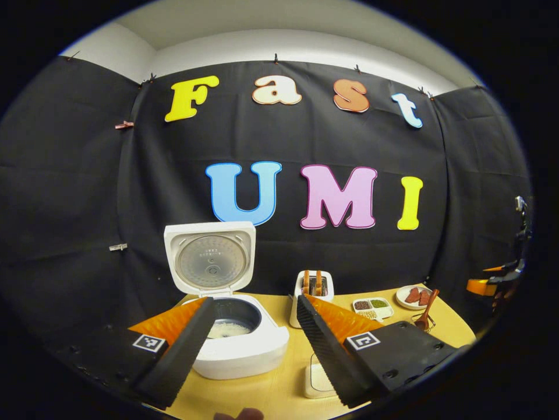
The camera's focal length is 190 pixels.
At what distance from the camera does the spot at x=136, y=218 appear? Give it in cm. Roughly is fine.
73 cm
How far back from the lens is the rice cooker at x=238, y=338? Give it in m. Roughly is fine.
0.27 m
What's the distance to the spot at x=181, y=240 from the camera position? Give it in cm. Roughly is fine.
40 cm
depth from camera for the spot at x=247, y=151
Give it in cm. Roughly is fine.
75 cm
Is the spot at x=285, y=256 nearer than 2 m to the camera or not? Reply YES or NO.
YES
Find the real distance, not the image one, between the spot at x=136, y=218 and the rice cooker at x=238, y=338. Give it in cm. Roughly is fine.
82 cm
